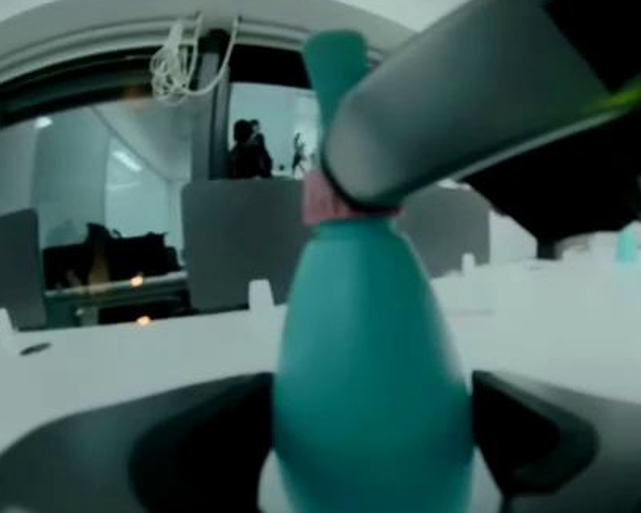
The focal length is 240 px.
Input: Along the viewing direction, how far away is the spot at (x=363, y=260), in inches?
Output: It's about 2.4in away.
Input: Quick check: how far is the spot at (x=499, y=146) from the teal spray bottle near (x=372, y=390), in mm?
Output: Roughly 61mm.
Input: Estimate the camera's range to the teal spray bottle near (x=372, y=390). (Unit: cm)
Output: The depth is 5.5cm.
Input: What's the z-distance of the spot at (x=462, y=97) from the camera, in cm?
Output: Maybe 2.8cm.
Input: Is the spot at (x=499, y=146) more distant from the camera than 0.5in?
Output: yep
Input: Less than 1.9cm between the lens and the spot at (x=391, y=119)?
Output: nope
